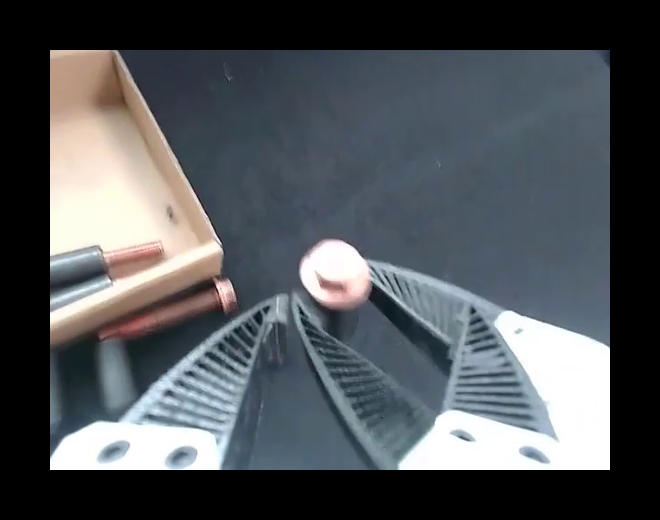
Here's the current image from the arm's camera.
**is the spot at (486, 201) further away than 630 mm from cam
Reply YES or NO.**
NO.

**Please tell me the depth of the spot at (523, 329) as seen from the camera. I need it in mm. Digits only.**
119

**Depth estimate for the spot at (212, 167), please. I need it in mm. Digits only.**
271

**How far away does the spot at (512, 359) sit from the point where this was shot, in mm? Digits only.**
97

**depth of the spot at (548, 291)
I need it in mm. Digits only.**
320

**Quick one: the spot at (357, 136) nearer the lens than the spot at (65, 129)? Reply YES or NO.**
NO.

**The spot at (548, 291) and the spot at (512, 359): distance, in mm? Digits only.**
257

